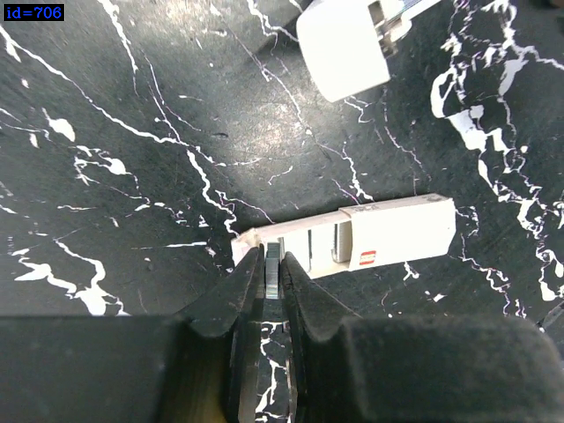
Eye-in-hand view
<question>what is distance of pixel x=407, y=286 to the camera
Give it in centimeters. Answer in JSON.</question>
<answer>{"value_cm": 20.4}</answer>
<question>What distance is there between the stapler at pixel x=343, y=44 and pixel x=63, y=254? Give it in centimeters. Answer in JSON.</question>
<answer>{"value_cm": 13.5}</answer>
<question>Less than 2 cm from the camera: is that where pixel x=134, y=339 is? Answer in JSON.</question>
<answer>{"value": false}</answer>
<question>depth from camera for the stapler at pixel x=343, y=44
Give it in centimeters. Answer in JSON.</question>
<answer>{"value_cm": 7.3}</answer>
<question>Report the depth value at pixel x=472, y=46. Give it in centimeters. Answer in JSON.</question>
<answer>{"value_cm": 15.6}</answer>
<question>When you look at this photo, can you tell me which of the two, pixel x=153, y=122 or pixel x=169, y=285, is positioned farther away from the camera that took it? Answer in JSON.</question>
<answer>{"value": "pixel x=169, y=285"}</answer>
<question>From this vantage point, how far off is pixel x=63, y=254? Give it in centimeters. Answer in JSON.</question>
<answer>{"value_cm": 14.2}</answer>
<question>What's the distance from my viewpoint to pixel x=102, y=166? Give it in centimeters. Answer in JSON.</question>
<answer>{"value_cm": 13.3}</answer>
